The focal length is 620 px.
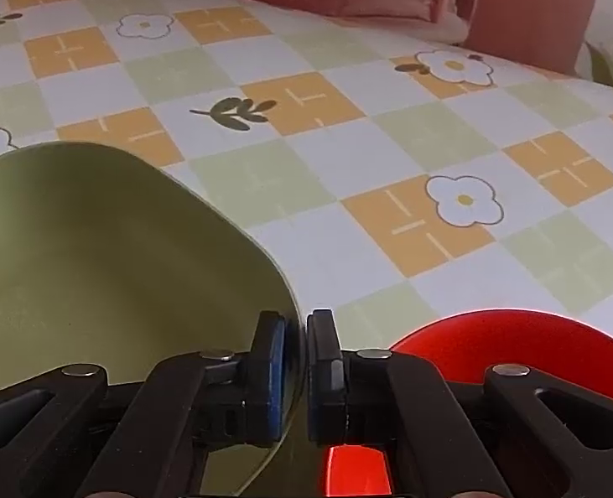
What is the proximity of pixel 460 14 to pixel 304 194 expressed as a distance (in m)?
0.334

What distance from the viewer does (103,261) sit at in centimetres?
19.7

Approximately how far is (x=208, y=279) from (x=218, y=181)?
0.135 meters

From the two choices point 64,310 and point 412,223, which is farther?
point 412,223

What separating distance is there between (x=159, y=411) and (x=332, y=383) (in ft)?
0.107

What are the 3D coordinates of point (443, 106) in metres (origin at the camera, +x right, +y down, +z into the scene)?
(0.086, -0.088, 0.379)

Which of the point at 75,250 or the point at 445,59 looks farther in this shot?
the point at 445,59

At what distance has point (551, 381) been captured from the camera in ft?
0.291

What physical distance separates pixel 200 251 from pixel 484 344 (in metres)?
0.094

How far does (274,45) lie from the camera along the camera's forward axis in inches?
16.19

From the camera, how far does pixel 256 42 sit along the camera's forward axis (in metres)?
0.414

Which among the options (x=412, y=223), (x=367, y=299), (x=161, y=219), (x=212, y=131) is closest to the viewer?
(x=161, y=219)

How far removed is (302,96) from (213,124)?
0.203 ft

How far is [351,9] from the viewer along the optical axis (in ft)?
1.783

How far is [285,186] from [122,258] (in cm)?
13.2

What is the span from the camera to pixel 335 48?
0.418 m

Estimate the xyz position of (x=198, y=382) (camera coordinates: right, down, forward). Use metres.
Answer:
(-0.016, 0.020, 0.093)

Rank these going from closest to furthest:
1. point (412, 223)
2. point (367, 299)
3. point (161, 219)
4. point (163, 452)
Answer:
point (163, 452), point (161, 219), point (367, 299), point (412, 223)

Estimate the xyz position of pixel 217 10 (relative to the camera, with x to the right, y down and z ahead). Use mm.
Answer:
(-67, -178, 445)

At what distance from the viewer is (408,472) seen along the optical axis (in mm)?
73

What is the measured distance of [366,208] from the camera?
12.14 inches

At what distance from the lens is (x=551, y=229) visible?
31.1 centimetres

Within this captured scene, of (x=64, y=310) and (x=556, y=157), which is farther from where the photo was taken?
(x=556, y=157)
